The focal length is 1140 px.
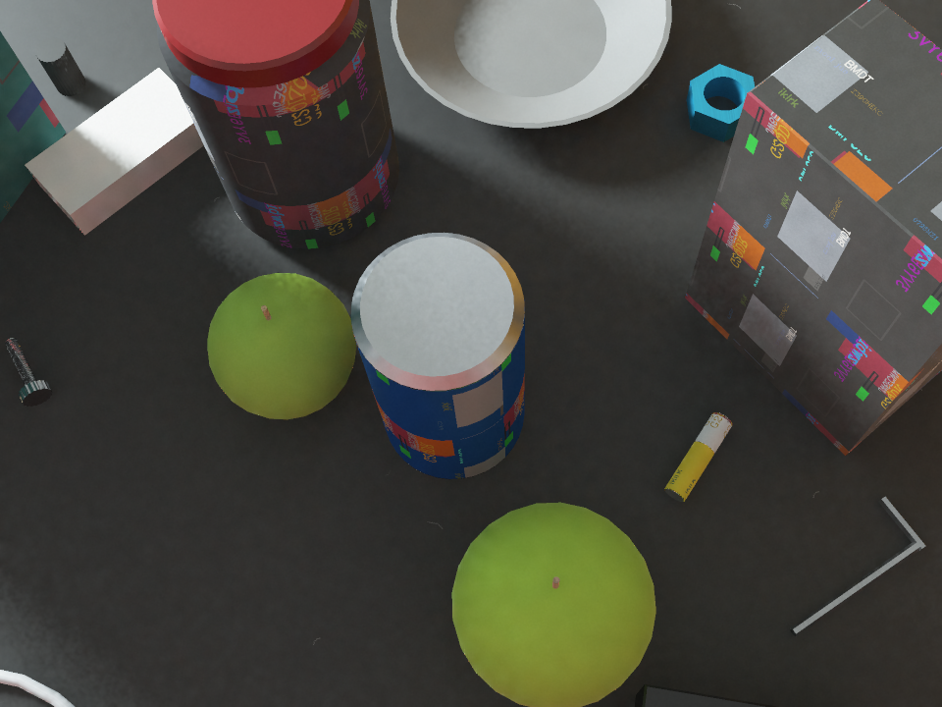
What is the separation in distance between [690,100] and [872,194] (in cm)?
22.2

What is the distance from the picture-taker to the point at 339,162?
0.51 m

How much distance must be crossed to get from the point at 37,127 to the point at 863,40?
1.330 feet

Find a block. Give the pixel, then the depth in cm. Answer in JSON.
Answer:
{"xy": [118, 151], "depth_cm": 58.1}

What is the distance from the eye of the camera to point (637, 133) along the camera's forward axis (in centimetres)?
59.7

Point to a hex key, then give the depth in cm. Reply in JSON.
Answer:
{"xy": [870, 575], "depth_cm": 49.9}

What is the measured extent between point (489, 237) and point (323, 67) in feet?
0.48

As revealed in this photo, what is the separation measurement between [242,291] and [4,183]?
0.544 ft

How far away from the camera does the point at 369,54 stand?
1.583 ft

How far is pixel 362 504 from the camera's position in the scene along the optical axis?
0.53 m

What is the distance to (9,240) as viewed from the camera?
587 mm

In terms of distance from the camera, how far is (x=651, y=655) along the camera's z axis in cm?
49.4

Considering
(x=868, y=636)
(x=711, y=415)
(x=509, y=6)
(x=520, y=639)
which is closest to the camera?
(x=520, y=639)

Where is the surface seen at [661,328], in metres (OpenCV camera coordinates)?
(0.093, -0.012, 0.553)

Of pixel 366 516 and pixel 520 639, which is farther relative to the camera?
pixel 366 516

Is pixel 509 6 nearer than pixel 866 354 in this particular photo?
No

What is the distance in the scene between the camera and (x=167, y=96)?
59.3 centimetres

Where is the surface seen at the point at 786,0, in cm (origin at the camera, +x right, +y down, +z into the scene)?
(17.3, -19.4, 62.6)

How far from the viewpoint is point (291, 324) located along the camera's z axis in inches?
19.48
